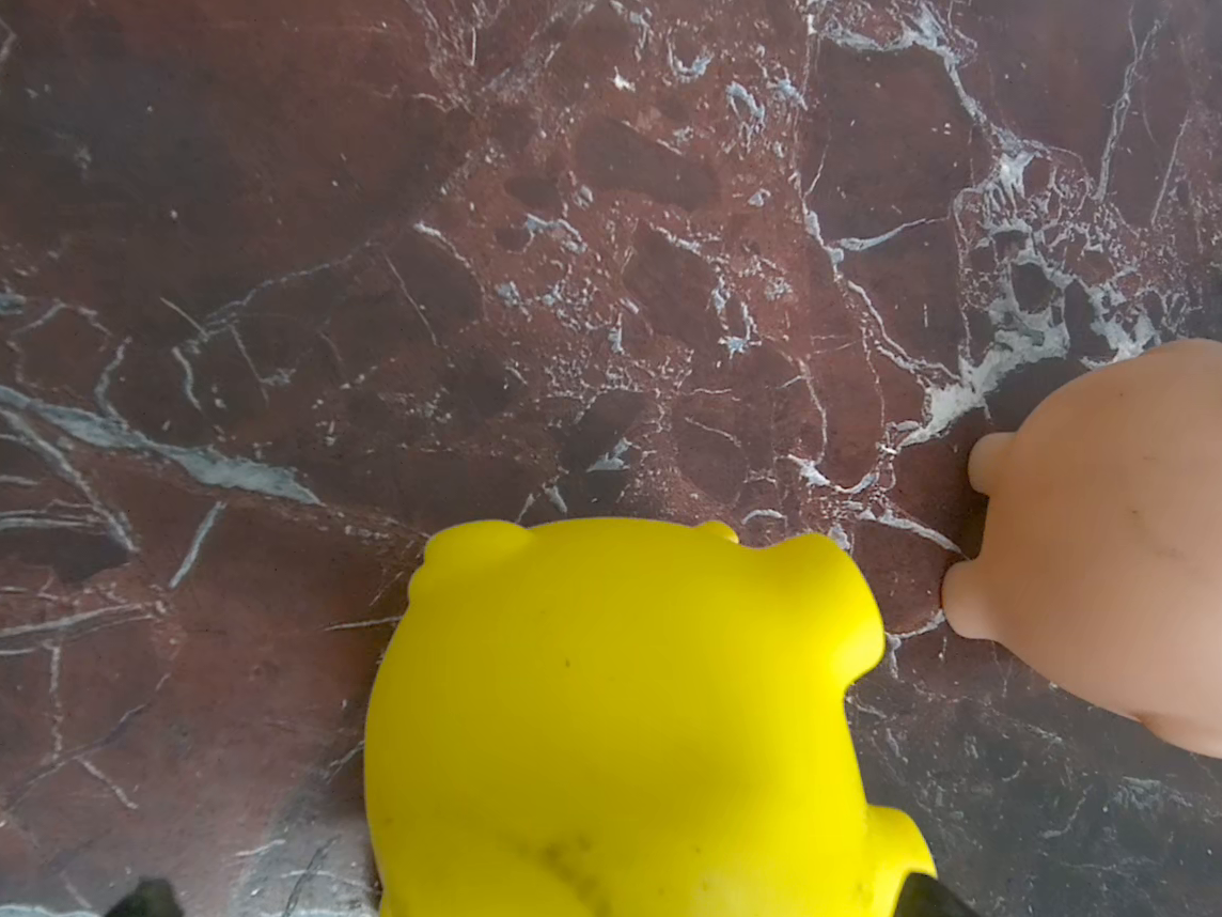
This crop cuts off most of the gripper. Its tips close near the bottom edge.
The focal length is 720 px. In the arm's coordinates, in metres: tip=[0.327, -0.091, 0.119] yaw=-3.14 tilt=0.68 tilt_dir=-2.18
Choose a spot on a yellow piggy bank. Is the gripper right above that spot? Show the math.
Yellow piggy bank: pixel (619, 748)
Going straight down, the gripper lands at: (462, 832)
Error right in the picture ≈ 0.022 m
Error up in the picture ≈ 0.014 m
Picture right, in the arm's axes = (cos(yaw), sin(yaw)) = (cos(-3.14), sin(-3.14)) = (-1.000, -0.002)
Picture up, in the arm's axes = (-sin(yaw), cos(yaw)) = (0.002, -1.000)
Move = error right × picture right + error up × picture up = 0.022 × (-1.000, -0.002) + 0.014 × (0.002, -1.000) = (-0.022, -0.014) m
New position = tip + move = (0.327, -0.091) + (-0.022, -0.014) = (0.305, -0.105) m
Distance to move = √((-0.022)² + (-0.014)²) = 0.026 m
Lined up (within 0.02 m)? 0.026 ≥ 0.02, so no
